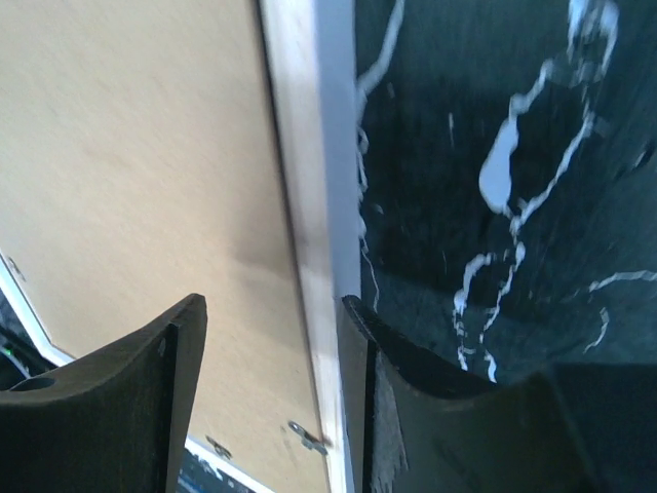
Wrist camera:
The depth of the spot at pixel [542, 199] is 12.3cm.
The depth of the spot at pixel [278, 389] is 22.5cm.
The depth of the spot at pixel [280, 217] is 16.4cm.
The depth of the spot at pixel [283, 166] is 15.2cm.
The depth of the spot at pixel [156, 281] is 23.6cm.
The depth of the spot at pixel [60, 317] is 34.9cm.
